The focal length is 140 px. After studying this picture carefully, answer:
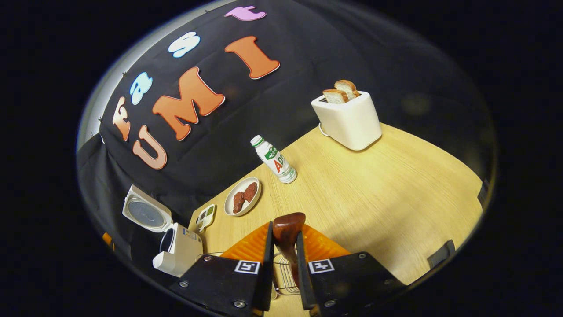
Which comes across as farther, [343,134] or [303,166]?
[303,166]

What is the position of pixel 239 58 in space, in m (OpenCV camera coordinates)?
(-0.213, -0.568, 0.481)

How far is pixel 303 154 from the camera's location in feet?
1.797

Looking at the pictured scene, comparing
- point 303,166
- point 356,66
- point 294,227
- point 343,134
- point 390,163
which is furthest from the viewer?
point 356,66

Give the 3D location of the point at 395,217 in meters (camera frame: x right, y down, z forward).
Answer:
(0.209, 0.117, 0.179)

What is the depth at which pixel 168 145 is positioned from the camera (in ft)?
2.036

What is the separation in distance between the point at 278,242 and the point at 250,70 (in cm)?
73.3

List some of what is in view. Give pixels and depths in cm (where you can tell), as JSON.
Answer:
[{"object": "wire chopstick holder", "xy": [286, 277]}, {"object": "table", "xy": [374, 189], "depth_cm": 25.9}]

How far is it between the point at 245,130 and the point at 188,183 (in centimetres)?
58.8

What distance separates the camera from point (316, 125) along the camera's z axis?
2.452 ft

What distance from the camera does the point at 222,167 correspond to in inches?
30.66

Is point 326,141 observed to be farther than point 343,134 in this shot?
Yes

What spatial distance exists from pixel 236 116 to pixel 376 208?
694mm

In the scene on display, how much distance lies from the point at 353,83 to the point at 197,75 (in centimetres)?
85.0

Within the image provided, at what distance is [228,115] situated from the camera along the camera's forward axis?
632 mm

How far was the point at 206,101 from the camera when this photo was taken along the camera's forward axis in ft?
1.837

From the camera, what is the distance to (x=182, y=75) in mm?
443

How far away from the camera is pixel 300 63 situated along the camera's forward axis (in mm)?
546
